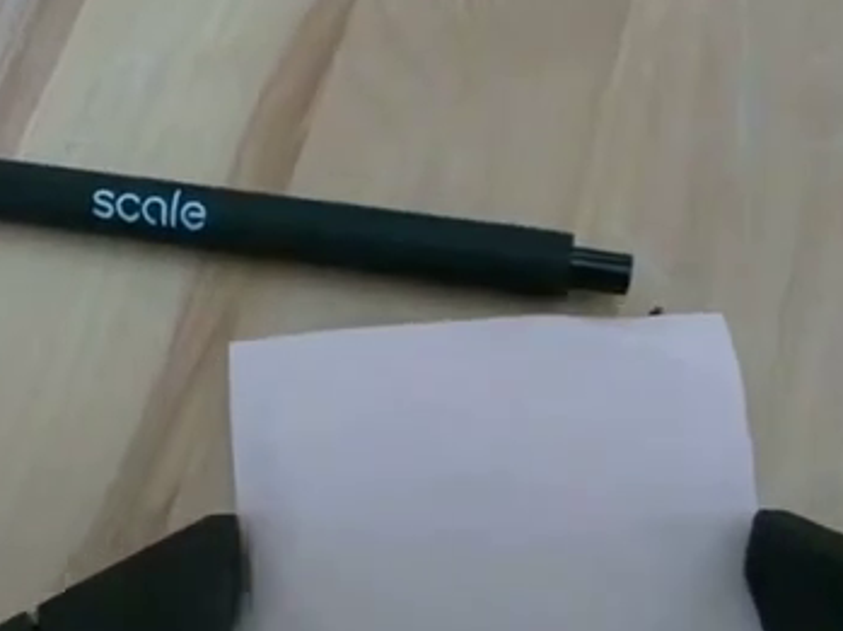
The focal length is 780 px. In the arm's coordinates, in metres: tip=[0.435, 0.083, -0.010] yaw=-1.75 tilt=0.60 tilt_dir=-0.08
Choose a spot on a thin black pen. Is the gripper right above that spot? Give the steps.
Thin black pen: pixel (175, 213)
Where the gripper would land: (492, 547)
Gap right in the picture ≈ -0.045 m
Gap up in the picture ≈ 0.045 m
Picture right, in the arm's axes = (cos(yaw), sin(yaw)) = (cos(-1.75), sin(-1.75)) = (-0.178, -0.984)
Picture up, in the arm's axes = (-sin(yaw), cos(yaw)) = (0.984, -0.178)
Move = gap right × picture right + gap up × picture up = -0.045 × (-0.178, -0.984) + 0.045 × (0.984, -0.178) = (0.052, 0.036) m
Goal = tip + move = (0.435, 0.083) + (0.052, 0.036) = (0.487, 0.119) m
Length of the move = √(0.052² + 0.036²) = 0.063 m
Lined up (within 0.02 m)? 0.063 ≥ 0.02, so no
